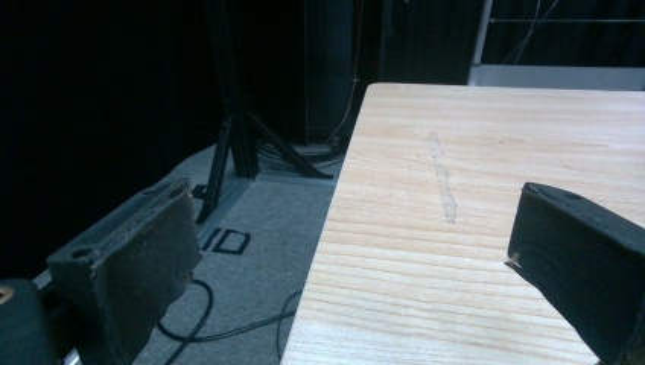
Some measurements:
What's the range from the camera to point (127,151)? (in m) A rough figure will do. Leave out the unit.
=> 1.01
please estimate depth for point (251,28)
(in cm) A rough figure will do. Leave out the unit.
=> 110
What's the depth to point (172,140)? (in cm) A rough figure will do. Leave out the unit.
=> 118
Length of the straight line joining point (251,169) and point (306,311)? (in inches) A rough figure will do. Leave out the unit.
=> 42
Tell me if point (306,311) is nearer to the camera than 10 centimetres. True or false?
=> False.
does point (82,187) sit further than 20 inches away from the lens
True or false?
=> True.
